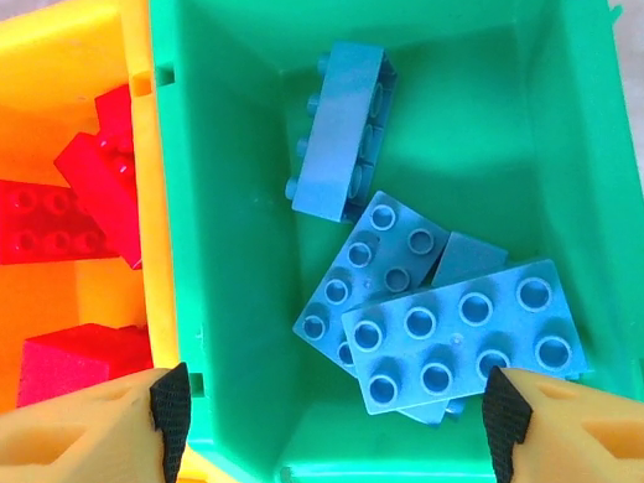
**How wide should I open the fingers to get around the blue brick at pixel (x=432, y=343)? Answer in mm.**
roughly 31 mm

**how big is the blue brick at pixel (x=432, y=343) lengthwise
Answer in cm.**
6.3 cm end to end.

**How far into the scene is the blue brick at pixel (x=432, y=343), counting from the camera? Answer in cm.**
Around 14.1 cm.

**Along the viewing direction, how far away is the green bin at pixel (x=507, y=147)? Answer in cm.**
The depth is 18.6 cm.

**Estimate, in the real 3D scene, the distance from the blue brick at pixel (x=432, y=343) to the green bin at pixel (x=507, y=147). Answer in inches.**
It comes to 3.4 in.

